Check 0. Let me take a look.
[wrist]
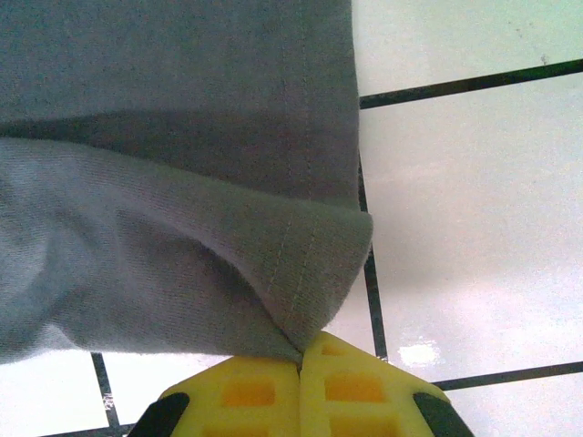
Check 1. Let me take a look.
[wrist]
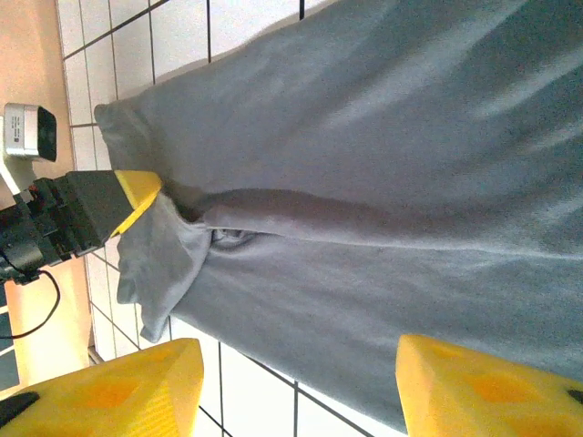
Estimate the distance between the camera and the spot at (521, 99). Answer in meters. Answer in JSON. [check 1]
{"result_m": 0.139}
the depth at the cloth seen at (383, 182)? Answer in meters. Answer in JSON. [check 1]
{"result_m": 0.187}
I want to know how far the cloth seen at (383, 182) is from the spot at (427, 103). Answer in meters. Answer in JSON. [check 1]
{"result_m": 0.043}
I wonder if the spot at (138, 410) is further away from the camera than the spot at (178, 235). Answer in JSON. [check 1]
{"result": false}
